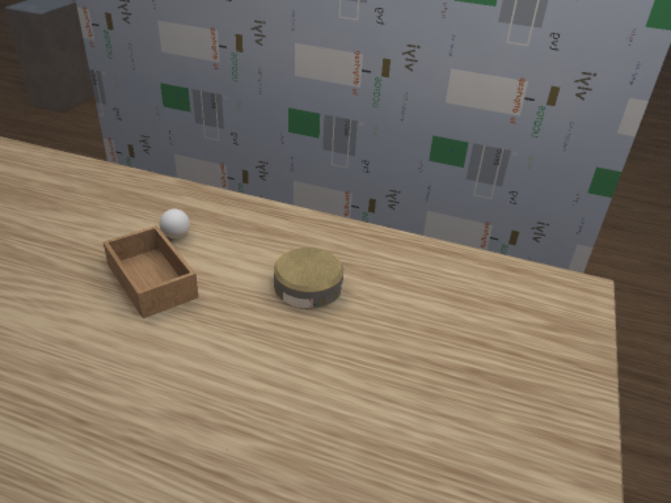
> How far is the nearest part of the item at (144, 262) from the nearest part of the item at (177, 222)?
About 1.4 cm
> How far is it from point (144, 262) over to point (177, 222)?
About 6.9 cm
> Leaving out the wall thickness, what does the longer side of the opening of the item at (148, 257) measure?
About 10.8 cm
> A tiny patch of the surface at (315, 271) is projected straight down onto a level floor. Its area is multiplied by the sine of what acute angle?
About 90°
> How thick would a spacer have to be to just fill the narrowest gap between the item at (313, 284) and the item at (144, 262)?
About 9.1 cm
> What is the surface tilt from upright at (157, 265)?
About 90°
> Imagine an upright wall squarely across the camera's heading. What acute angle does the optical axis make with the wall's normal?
About 36°
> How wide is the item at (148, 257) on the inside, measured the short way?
About 6.0 cm
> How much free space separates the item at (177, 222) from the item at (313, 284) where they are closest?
About 14.8 cm
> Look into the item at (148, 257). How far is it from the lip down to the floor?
About 3.3 cm
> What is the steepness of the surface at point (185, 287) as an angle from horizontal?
About 90°
